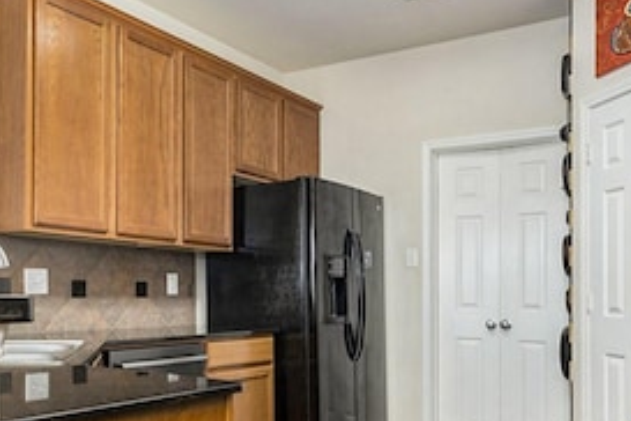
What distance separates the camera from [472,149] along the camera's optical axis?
437 cm

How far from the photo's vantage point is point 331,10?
397 cm

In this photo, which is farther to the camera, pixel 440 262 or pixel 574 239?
pixel 440 262

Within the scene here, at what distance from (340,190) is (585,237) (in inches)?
52.7

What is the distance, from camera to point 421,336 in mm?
4339

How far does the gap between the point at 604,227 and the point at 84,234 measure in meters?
2.35

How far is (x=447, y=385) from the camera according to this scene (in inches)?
171

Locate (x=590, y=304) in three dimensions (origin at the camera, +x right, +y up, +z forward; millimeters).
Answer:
(1293, -452, 3320)

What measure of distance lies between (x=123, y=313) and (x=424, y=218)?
1915 mm

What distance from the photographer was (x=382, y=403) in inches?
171

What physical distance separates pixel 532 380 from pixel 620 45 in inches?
74.4

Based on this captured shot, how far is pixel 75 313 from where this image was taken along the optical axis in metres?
3.39

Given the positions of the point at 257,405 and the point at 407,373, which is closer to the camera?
the point at 257,405

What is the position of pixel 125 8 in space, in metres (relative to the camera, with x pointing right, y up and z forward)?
(-0.99, 1.03, 3.76)

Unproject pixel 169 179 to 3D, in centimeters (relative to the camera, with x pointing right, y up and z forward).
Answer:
(-73, 14, 352)

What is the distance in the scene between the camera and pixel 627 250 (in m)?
3.12

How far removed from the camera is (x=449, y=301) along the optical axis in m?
4.39

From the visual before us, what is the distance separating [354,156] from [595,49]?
171cm

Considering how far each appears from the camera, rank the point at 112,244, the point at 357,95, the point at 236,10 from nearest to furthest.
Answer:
1. the point at 112,244
2. the point at 236,10
3. the point at 357,95

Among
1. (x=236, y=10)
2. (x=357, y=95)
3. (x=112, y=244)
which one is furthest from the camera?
(x=357, y=95)

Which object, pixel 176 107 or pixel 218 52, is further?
pixel 218 52

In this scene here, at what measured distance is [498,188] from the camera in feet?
14.2

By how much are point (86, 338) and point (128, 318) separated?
0.40 m
